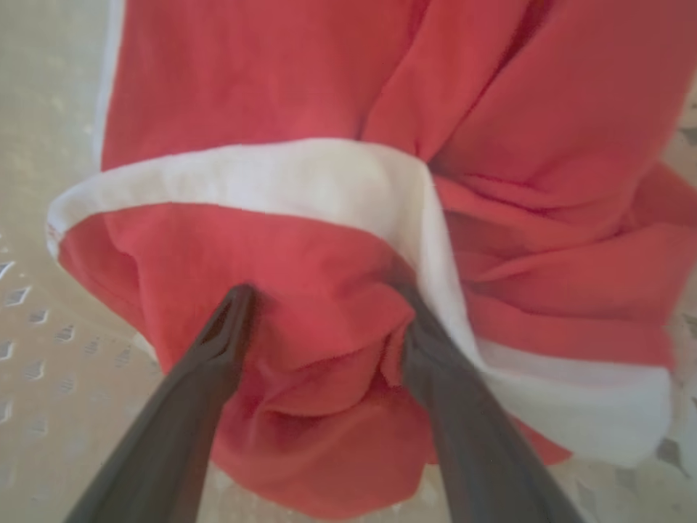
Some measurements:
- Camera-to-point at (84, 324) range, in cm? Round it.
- 14cm
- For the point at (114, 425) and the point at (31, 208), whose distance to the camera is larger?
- the point at (114, 425)
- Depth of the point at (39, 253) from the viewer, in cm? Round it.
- 12cm
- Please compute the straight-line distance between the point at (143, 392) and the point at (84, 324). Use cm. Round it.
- 4cm
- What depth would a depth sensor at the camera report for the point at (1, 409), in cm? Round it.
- 11cm
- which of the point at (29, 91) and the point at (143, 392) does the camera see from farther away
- the point at (143, 392)
